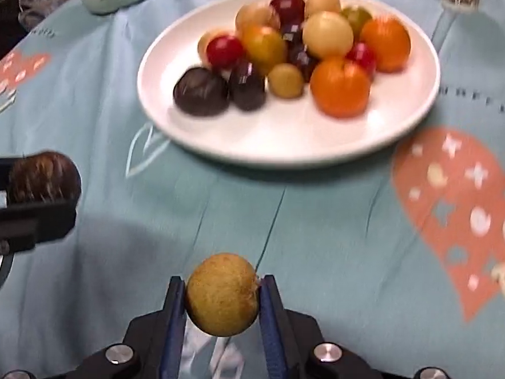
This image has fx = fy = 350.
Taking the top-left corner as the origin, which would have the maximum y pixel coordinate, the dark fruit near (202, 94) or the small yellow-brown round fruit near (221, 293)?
the small yellow-brown round fruit

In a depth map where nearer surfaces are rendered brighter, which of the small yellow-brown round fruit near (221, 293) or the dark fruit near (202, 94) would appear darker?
the dark fruit

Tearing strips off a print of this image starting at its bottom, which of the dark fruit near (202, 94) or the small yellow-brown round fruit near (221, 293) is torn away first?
the small yellow-brown round fruit

